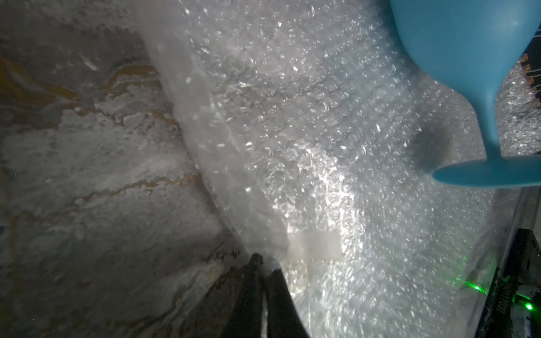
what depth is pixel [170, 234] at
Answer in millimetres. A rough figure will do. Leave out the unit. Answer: 86
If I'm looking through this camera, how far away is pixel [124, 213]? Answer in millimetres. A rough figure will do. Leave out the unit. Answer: 80
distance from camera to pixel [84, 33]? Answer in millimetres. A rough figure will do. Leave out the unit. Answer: 80
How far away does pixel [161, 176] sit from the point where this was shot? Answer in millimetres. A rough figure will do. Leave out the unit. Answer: 87
